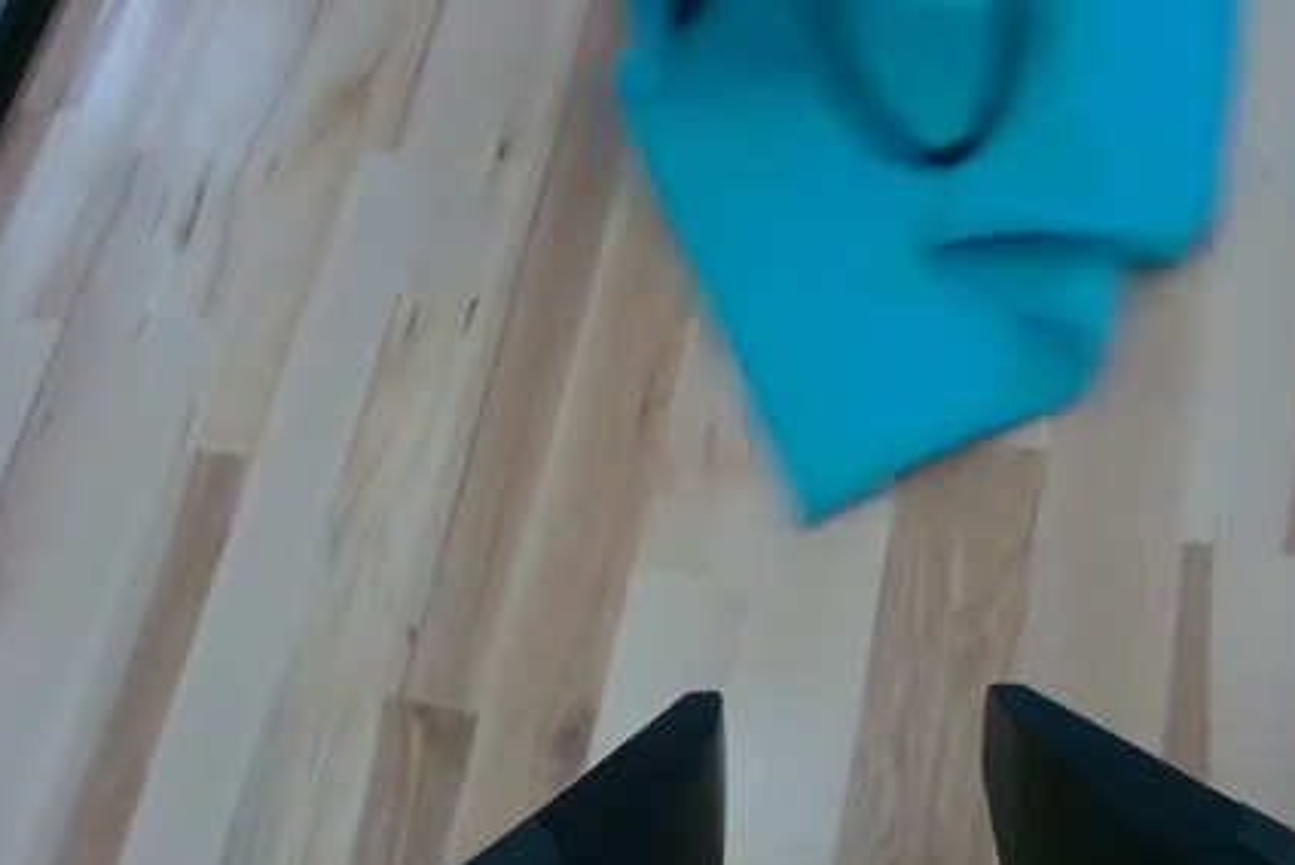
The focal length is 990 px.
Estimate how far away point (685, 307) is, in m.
0.372
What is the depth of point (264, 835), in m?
0.351
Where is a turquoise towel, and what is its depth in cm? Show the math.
Position in the image: (908, 279)
Opposite edges: (688, 259), (1177, 259)
Size in the image = 1177 − 688 = 489 px
Real size ≈ 17.4 cm
Distance from the camera = focal length × real size / size in the image = 990 × 17.4 / 489 = 35.2 cm
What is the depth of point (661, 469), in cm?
35.5
